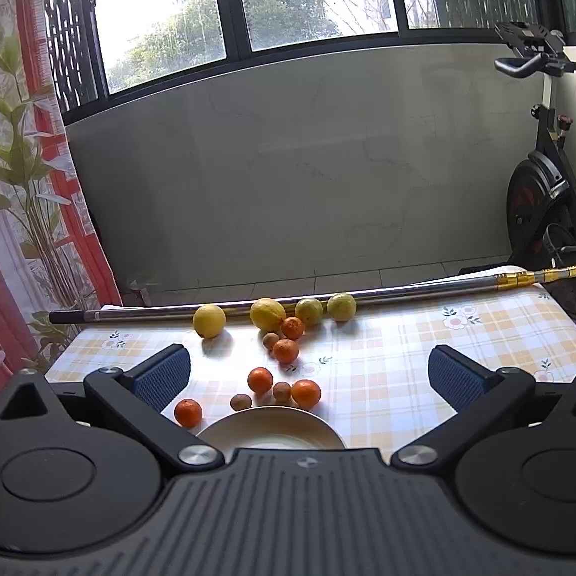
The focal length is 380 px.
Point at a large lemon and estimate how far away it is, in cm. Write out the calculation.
Pixel: (266, 313)
Opposite edges: (252, 305), (281, 323)
Size in the image = sqrt((281 - 252)**2 + (323 - 305)**2) = 34 px
Real size ~ 5.6 cm
Depth = focal length * real size / size in the image = 380 * 5.6 / 34 = 62.6 cm
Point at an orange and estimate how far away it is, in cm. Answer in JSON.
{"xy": [305, 392], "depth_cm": 44.5}
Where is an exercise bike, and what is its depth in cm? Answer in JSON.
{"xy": [550, 229], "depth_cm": 80.5}
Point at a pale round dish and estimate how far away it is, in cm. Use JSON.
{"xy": [260, 428], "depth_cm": 41.8}
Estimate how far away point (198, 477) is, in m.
0.05
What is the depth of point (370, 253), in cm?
167.6
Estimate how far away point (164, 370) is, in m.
0.10
